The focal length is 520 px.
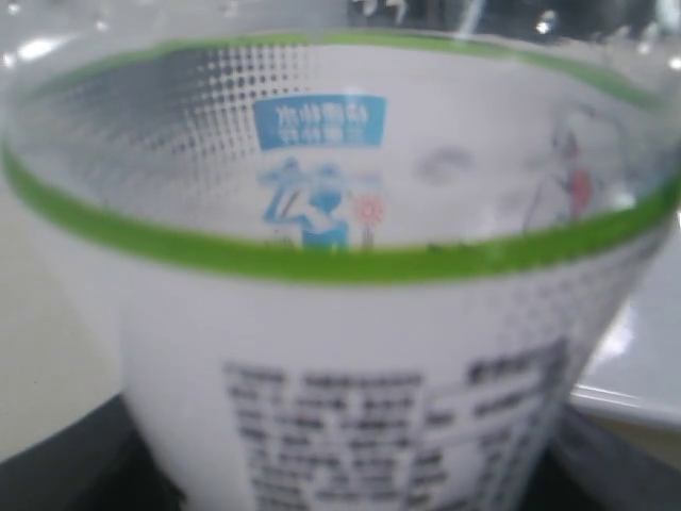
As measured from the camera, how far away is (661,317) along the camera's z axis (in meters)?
0.219

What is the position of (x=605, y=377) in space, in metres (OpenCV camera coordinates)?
(0.098, 0.053, 0.194)

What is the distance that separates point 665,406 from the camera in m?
0.181

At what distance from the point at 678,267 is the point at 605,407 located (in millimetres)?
100

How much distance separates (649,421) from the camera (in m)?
0.176

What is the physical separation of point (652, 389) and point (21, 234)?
37.5 cm

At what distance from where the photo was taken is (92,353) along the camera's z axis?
0.243 meters

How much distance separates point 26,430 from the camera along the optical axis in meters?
0.207

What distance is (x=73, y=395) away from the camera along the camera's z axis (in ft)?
0.727

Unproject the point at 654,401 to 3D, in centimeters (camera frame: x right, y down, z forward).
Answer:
(10.9, 5.9, 18.3)

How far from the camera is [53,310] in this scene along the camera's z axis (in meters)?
0.278

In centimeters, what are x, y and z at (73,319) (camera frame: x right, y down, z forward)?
(-13.4, 4.5, 26.8)

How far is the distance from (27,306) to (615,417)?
0.283m

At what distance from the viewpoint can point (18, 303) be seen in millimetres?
288

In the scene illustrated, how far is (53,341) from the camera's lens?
255mm
